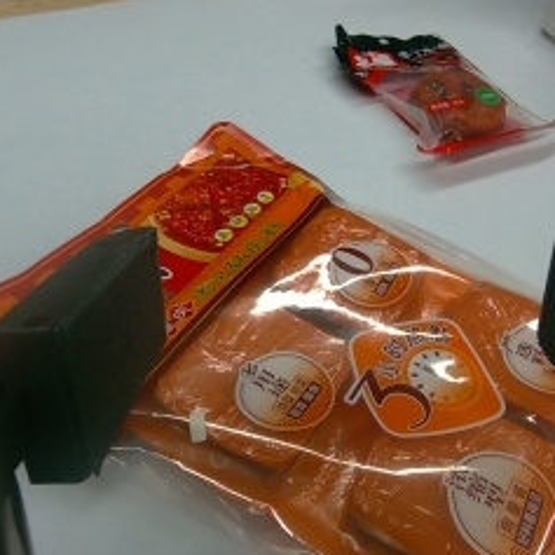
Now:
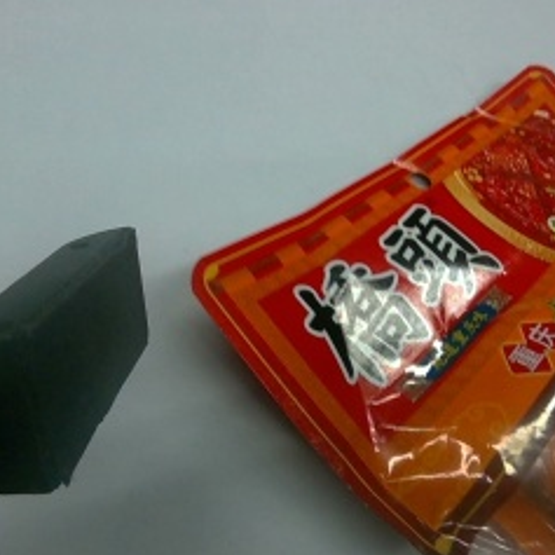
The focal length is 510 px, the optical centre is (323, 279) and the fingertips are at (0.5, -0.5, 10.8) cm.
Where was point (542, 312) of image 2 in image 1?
[188, 297]
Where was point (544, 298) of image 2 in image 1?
[194, 287]
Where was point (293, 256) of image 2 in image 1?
[4, 303]
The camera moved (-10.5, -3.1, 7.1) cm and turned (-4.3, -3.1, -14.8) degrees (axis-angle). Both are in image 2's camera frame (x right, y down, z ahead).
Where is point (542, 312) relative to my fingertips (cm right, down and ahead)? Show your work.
In image 1: (188, 297)
Lens distortion: small
Corrected for the turn = (188, 297) rotated by (4.3, 3.1, 14.8) degrees = (221, 228)
Disparity in x = 221 − 542 = -321 px
Pixels from centre = 221 − 323 = -102 px
Depth = (focal length × move right − pixels from centre × move ahead) / disparity = (510 × (-10.5) − (-102) × 7.1) / (-321) = (-5355 − (-724.2)) / (-321) = -4630.8 / (-321) = 14.4 cm
Right of the camera = (x − centre x) × depth / focal length = (542 − 323) × 14.4 / 510 = 6.2 cm
Down from the camera = (y − centre y) × depth / focal length = (312 − 279) × 14.4 / 510 = 0.9 cm
Offset = (right, down, depth) − fingertips = (6.2, 0.9, 14.4) − (0.5, -0.5, 10.8) = (5.7, 1.4, 3.6) cm
Between the fingers? no
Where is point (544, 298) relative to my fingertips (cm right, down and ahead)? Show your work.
In image 1: (194, 287)
Lens distortion: small
Corrected for the turn = (194, 287) rotated by (4.3, 3.1, 14.8) degrees = (229, 220)
Disparity in x = 229 − 544 = -315 px
Pixels from centre = 229 − 323 = -94 px
Depth = (focal length × move right − pixels from centre × move ahead) / disparity = (510 × (-10.5) − (-94) × 7.1) / (-315) = (-5355 − (-667.4)) / (-315) = -4687.6 / (-315) = 14.9 cm
Right of the camera = (x − centre x) × depth / focal length = (544 − 323) × 14.9 / 510 = 6.5 cm
Down from the camera = (y − centre y) × depth / focal length = (298 − 279) × 14.9 / 510 = 0.6 cm
Offset = (right, down, depth) − fingertips = (6.5, 0.6, 14.9) − (0.5, -0.5, 10.8) = (6.0, 1.1, 4.1) cm
Between the fingers? no
